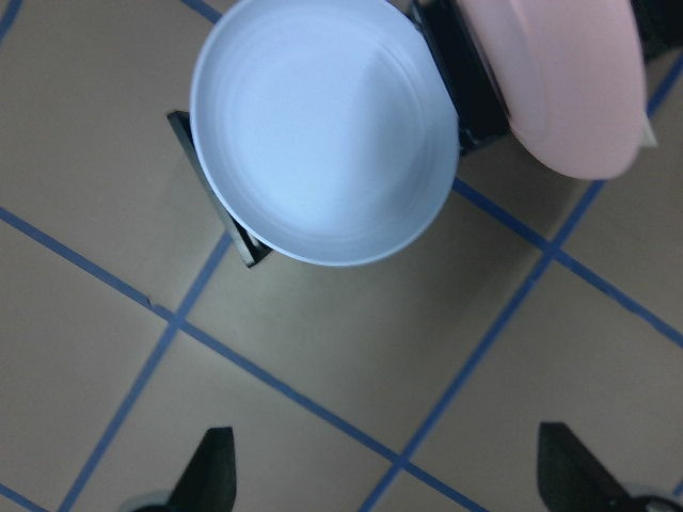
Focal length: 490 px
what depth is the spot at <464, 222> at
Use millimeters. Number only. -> 429
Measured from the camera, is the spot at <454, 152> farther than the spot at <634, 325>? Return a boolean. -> false
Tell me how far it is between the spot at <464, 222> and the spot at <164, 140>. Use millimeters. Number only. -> 264
